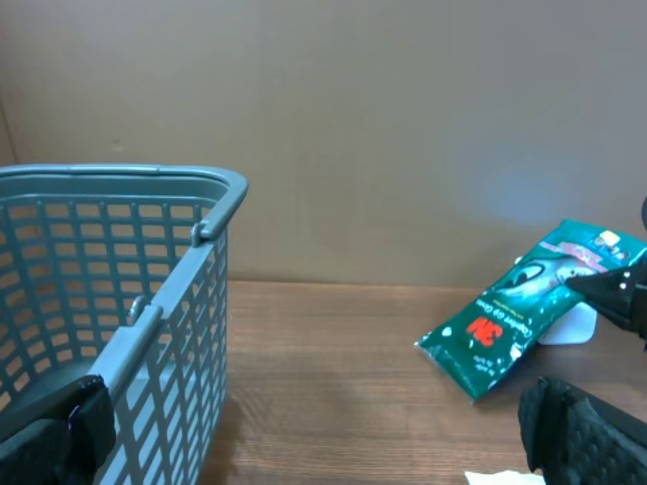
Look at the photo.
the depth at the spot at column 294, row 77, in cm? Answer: approximately 64.6 cm
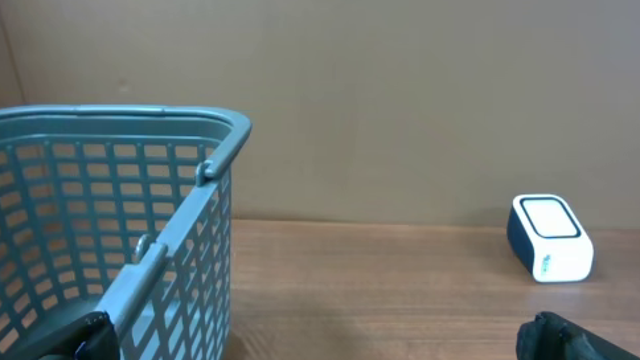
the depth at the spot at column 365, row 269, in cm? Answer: approximately 65.9 cm
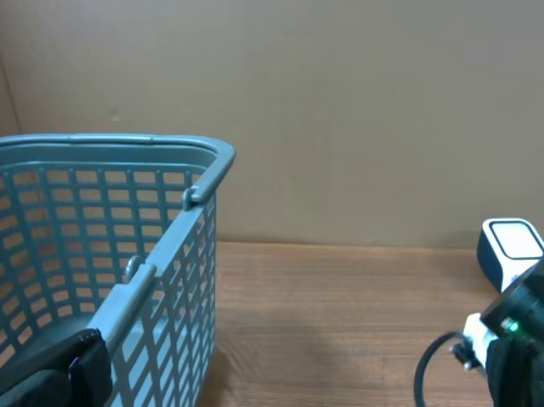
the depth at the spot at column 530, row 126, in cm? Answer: approximately 63.3 cm
